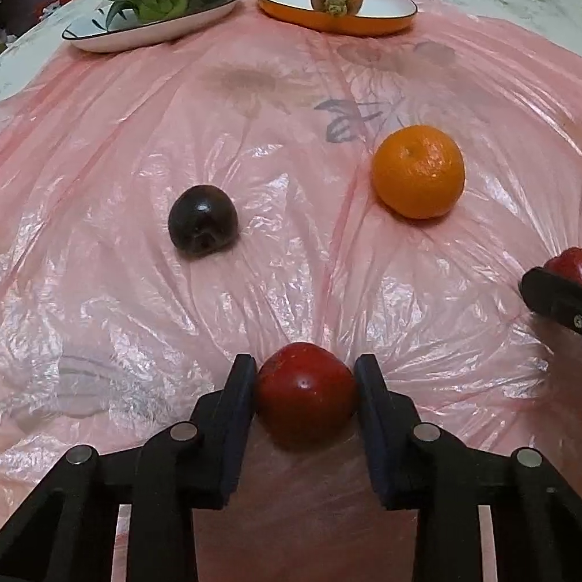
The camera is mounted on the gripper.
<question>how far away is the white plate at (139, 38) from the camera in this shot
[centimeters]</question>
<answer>It's 22.2 centimeters away.</answer>
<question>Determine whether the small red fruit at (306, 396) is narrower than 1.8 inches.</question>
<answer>yes</answer>
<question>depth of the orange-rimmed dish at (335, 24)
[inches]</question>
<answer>9.9 inches.</answer>
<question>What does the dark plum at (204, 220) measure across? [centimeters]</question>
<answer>That'd be about 2.8 centimeters.</answer>
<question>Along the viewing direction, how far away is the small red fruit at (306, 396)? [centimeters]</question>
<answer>Roughly 9.6 centimeters from the viewpoint.</answer>
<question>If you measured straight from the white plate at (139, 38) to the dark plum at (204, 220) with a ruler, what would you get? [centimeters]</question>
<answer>I get 22.0 centimeters.</answer>
